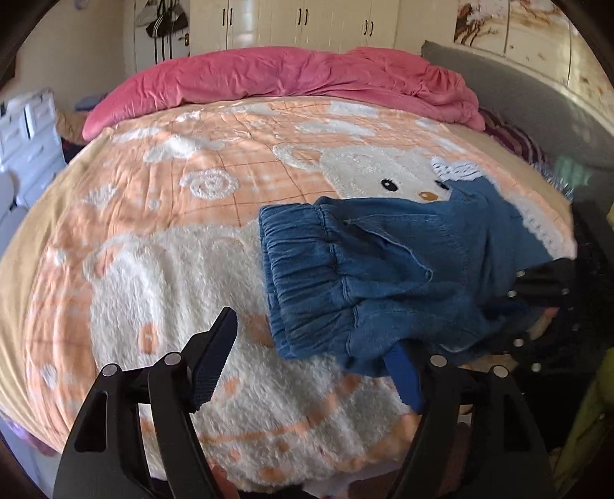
Q: Tell which is farther away: the surface at 126,360 or the surface at 290,158.
A: surface at 290,158
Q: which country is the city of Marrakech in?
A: Morocco
Q: As seen in the photo, which lies farther from the camera: the pink duvet at pixel 292,81 or the blue denim pants at pixel 384,276?
A: pink duvet
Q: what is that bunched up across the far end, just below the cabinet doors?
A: It's a pink duvet or quilt, bunched into a long roll.
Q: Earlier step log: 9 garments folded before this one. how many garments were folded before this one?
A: 9 garments
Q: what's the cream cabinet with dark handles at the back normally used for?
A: storing clothes and household items
Q: Range to the elastic waistband at pixel 299,261 (cm)? Just the number.
A: 12.8
Q: What depth would a depth sensor at the camera report for the surface at 253,300 (cm)? Just the number.
A: 16.6
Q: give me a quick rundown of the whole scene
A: A black two-fingered gripper is over a bed covered with a peach and white patterned blanket, with a blue denim garment at its fingers. Another black robot arm or gripper is at the right edge. A rolled pink duvet lies at the far end, with cream cabinets behind it.
